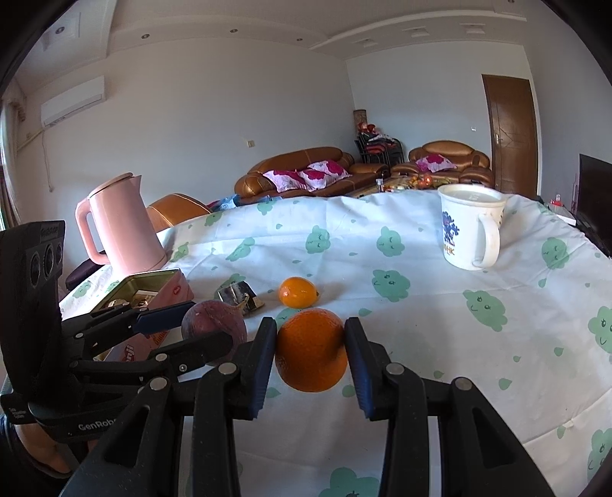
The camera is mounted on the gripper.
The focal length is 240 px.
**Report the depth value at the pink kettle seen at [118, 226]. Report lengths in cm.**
36.2 cm

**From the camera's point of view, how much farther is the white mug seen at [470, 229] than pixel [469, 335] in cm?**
5.6 cm

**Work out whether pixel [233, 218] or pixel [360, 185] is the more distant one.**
pixel [360, 185]

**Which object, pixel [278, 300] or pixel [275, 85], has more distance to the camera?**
pixel [275, 85]

